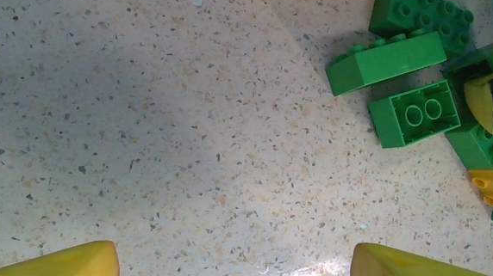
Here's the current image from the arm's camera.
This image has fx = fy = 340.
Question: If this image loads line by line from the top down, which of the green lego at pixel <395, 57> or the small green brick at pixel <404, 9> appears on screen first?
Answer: The small green brick.

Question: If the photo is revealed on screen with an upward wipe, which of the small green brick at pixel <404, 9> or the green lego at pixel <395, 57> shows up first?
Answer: The green lego.

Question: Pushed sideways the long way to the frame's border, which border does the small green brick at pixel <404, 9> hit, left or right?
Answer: Left.

